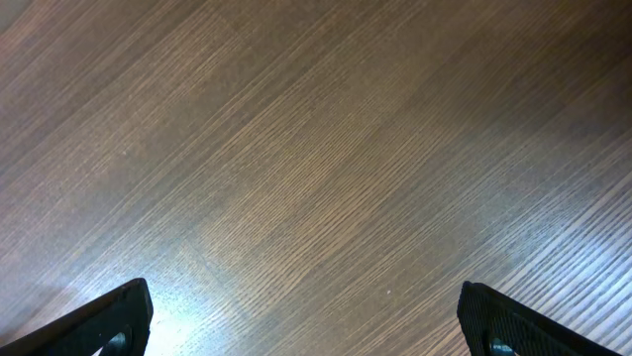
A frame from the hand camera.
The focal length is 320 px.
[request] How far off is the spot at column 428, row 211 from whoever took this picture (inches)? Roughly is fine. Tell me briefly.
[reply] 11 inches.
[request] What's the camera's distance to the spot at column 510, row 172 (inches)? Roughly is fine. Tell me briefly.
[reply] Somewhere near 11 inches.
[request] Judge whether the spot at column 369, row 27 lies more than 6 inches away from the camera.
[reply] Yes
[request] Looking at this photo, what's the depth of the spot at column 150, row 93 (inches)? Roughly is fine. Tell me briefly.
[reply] Looks like 12 inches.
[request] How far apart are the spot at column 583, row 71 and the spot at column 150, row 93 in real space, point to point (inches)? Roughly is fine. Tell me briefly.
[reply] I get 16 inches.
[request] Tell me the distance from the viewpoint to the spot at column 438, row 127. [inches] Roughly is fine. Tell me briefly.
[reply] About 11 inches.
